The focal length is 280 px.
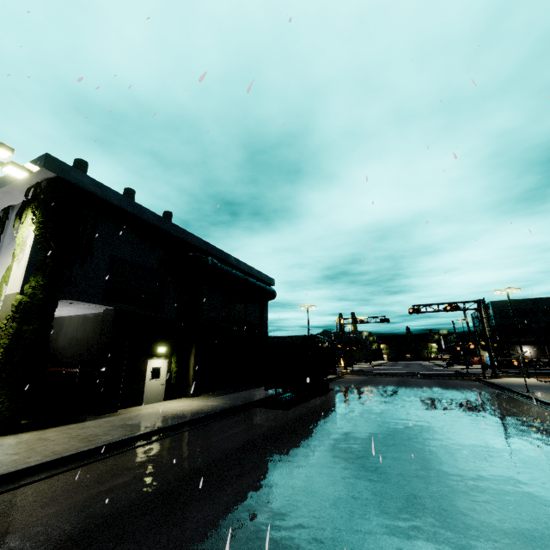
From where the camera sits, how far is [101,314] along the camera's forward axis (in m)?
15.0

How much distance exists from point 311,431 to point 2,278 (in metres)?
14.7

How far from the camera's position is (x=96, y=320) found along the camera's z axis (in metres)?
15.1

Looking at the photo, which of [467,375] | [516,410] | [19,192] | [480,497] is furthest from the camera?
[467,375]

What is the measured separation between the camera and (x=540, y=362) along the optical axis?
5597 centimetres

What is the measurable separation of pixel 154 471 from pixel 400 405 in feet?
46.5

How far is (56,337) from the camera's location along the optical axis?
53.4 ft

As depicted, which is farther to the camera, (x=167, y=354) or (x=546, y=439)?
(x=167, y=354)

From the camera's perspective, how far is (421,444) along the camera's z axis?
357 inches

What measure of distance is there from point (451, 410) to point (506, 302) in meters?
67.9

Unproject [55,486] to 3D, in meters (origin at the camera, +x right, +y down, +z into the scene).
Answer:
(-5.02, 4.84, 6.28)

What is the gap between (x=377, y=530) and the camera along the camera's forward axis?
464cm

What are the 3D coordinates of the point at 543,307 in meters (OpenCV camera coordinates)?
(60.61, 7.27, 62.06)

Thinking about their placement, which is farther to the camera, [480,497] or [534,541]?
[480,497]

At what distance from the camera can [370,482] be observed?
6.39 metres

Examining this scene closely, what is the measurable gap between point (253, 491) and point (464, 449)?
6.97m

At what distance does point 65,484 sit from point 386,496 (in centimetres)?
724

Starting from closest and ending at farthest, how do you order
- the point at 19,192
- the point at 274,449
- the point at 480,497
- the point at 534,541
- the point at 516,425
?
the point at 534,541
the point at 480,497
the point at 274,449
the point at 516,425
the point at 19,192

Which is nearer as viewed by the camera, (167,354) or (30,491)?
(30,491)

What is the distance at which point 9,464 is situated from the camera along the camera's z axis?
690 centimetres

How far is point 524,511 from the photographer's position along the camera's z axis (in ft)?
17.0

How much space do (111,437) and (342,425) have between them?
341 inches

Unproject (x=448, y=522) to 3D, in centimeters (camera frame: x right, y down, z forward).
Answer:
(305, 436, 484)
